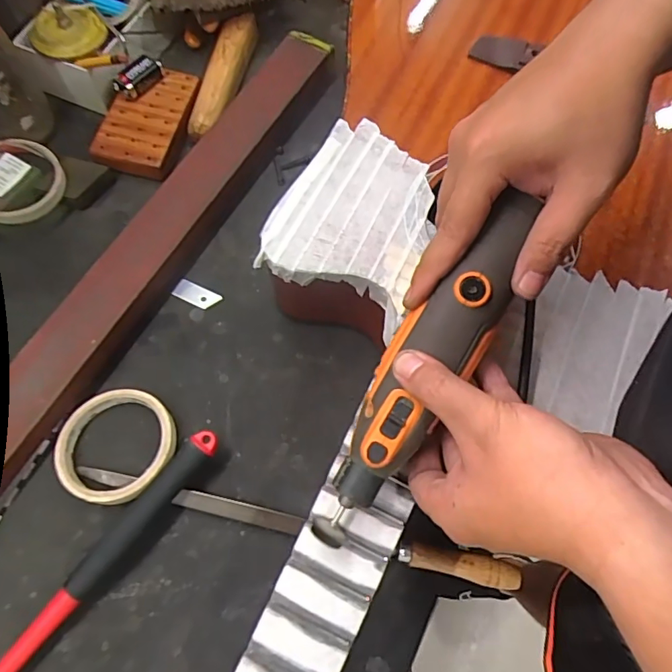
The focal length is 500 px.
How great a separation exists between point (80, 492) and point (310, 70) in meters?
0.464

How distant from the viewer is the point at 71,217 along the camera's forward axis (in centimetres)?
49.9

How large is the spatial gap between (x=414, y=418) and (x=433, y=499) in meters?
0.043

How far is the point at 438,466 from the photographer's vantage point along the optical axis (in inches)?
11.15

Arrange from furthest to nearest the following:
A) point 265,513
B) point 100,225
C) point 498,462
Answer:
1. point 100,225
2. point 265,513
3. point 498,462

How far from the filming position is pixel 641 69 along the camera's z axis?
0.739ft

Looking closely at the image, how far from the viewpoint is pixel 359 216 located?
36.7cm

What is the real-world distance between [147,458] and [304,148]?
346mm

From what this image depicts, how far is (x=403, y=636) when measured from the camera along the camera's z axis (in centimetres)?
37.2

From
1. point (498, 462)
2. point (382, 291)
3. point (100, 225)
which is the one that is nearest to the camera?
point (498, 462)

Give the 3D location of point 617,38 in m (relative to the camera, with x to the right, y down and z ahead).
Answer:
(0.129, -0.136, 0.228)

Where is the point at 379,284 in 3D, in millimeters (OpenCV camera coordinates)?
(31, -36, 350)

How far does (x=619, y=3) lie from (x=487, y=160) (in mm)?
95

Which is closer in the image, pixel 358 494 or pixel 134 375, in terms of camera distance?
pixel 358 494

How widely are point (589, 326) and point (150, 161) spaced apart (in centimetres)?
42.6

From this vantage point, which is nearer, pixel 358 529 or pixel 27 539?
pixel 358 529

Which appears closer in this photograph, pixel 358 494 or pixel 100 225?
pixel 358 494

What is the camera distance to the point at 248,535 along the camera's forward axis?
39.2cm

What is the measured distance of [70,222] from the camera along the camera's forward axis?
19.56 inches

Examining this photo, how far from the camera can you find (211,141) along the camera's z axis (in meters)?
0.490

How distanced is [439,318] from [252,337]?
23.1 centimetres

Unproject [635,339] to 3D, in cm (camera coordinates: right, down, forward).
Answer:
(20.6, 0.2, 34.2)

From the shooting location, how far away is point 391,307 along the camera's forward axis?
34.7 cm
